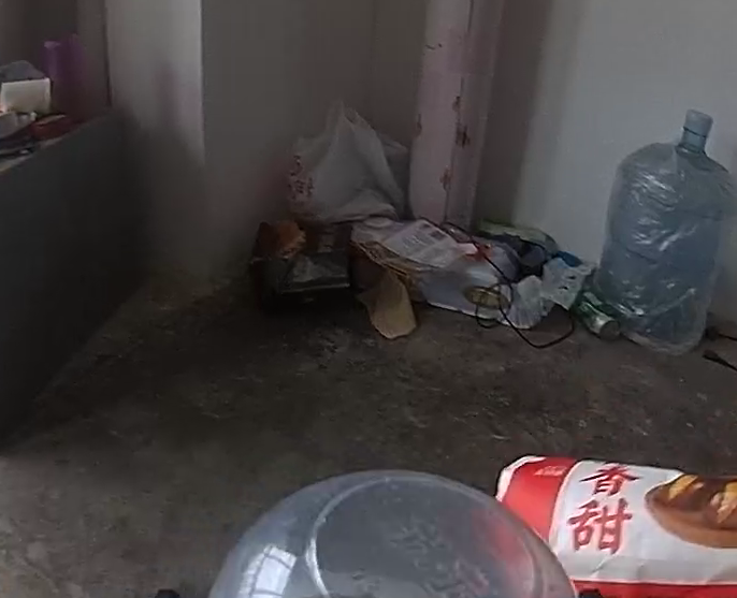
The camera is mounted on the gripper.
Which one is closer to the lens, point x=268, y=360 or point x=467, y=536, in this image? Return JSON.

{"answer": "point x=467, y=536"}

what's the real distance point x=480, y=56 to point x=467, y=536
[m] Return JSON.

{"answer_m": 1.35}

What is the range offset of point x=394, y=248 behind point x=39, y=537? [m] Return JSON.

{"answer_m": 0.53}

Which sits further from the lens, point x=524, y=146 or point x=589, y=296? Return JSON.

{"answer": "point x=524, y=146"}

